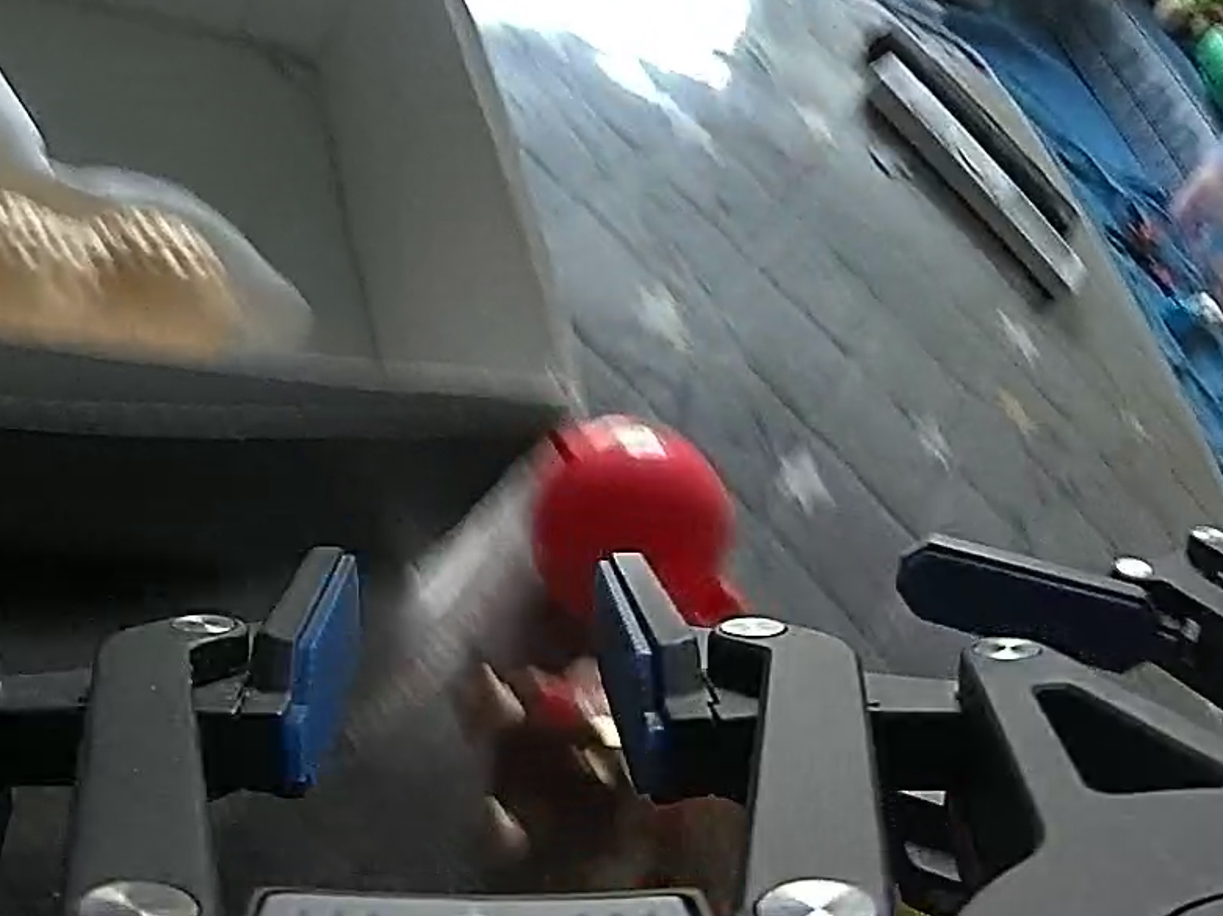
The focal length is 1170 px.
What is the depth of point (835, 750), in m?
0.080
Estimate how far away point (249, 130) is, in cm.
34.6
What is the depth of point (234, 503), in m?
0.220
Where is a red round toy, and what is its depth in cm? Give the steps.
Position in the image: (622, 486)
Edges: (533, 516), (732, 524)
Size in the image = √((732 − 533)² + (524 − 516)²) = 199 px
Real size ≈ 4.8 cm
Distance from the camera = focal length × real size / size in the image = 1170 × 4.8 / 199 = 28.2 cm
